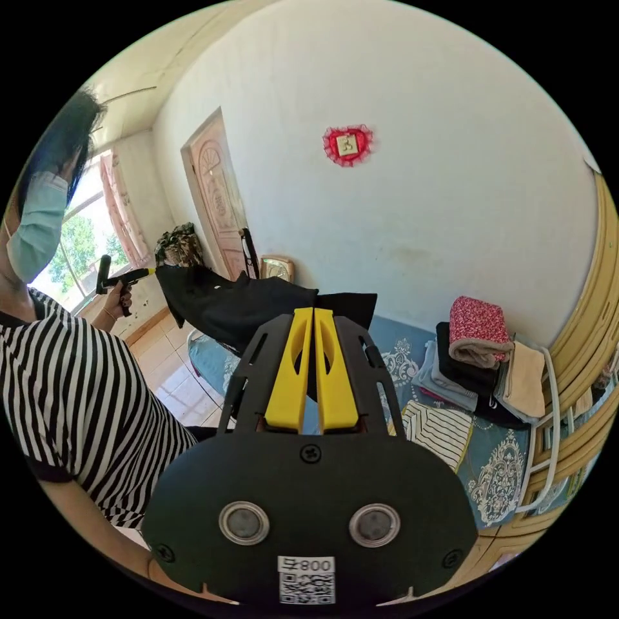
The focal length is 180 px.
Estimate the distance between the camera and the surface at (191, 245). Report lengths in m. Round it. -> The distance between the lens and the surface at (191, 245) is 2.1 metres.
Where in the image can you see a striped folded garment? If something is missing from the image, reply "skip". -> (439, 428)
